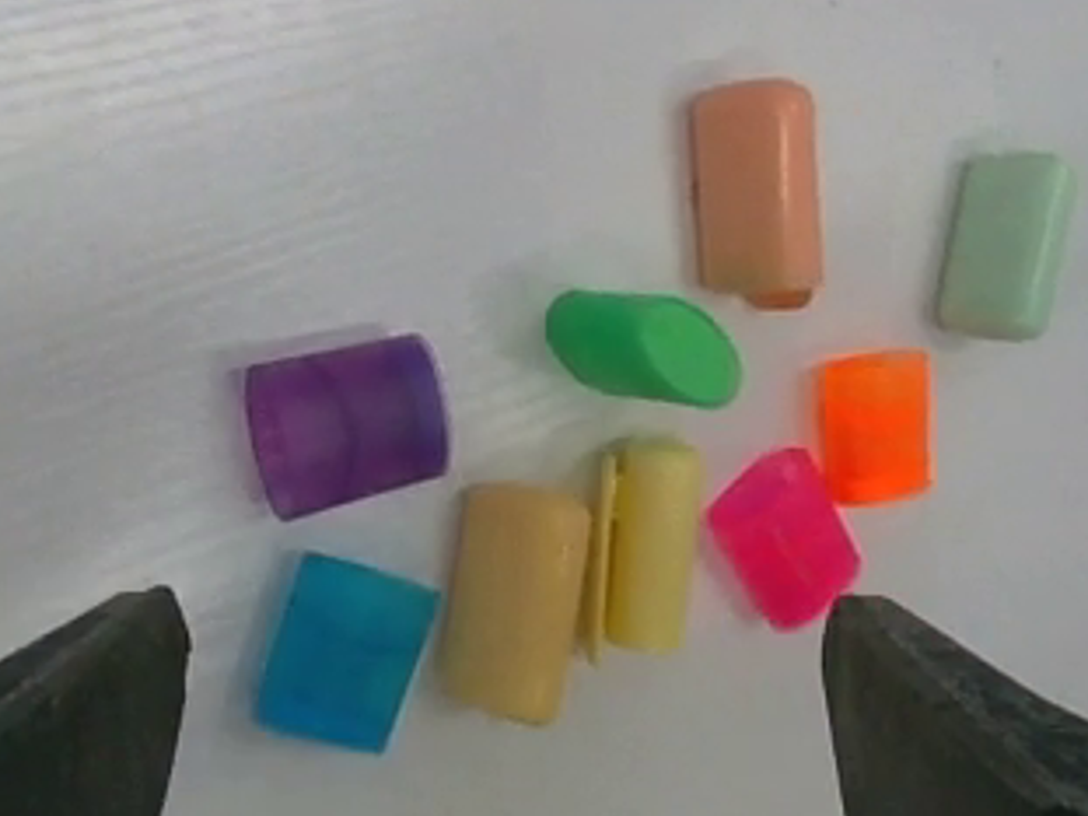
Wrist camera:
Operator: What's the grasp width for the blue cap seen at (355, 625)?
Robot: 2.4 cm
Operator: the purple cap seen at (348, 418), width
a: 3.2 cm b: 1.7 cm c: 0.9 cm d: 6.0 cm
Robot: a
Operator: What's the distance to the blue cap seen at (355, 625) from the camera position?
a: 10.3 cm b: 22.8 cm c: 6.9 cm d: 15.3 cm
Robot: b
